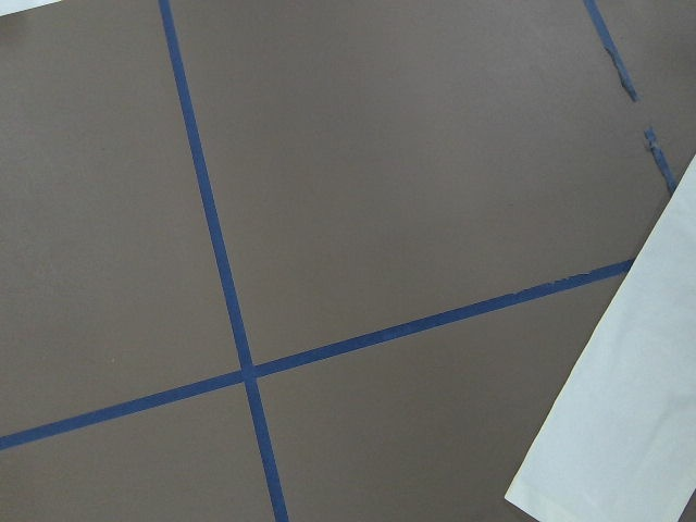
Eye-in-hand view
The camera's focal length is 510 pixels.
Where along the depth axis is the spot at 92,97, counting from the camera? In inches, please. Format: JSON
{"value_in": 18.4}
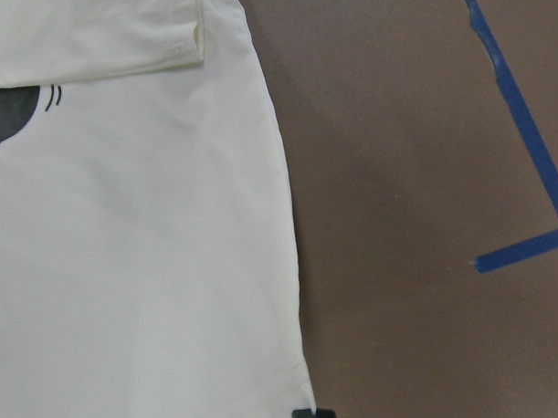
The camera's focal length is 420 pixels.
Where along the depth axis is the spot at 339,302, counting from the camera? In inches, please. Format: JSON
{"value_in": 10.4}
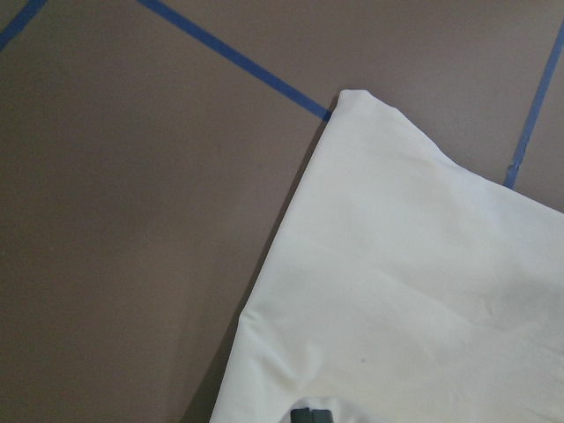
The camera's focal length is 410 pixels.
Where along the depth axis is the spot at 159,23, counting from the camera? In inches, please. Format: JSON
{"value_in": 12.5}
